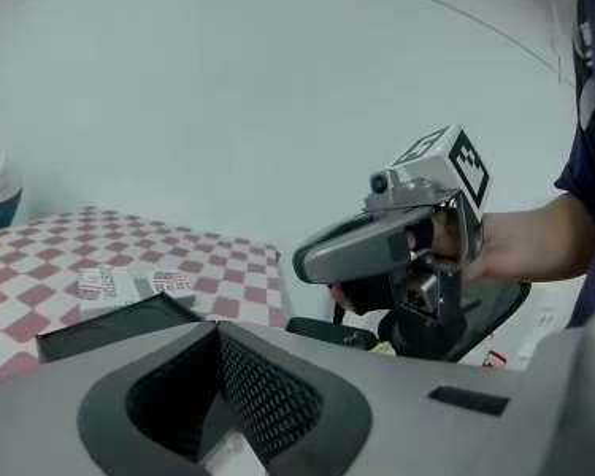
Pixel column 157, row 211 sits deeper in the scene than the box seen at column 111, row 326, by 28 inches.
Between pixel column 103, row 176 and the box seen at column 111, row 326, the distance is 40 inches.
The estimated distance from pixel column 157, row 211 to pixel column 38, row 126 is 38 inches.
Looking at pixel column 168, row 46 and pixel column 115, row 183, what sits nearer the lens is pixel column 168, row 46.
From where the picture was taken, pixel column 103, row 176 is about 36 inches away.
